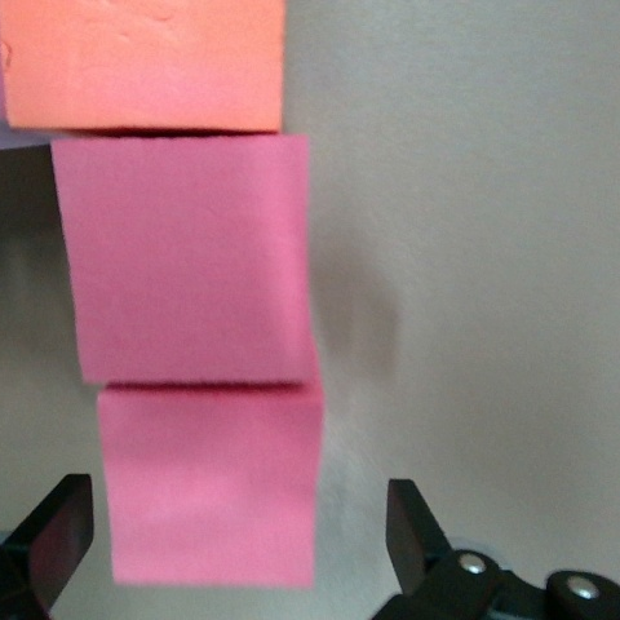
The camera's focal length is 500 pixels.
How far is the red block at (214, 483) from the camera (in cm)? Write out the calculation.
Real size ~ 5.7 cm
Opposite edges: (106, 483), (315, 483)
Size in the image = 315 - 106 = 209 px
Distance from the camera = focal length * real size / size in the image = 500 * 5.7 / 209 = 13.6 cm
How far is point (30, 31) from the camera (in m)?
0.106
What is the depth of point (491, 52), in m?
0.158
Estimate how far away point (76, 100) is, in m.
0.109
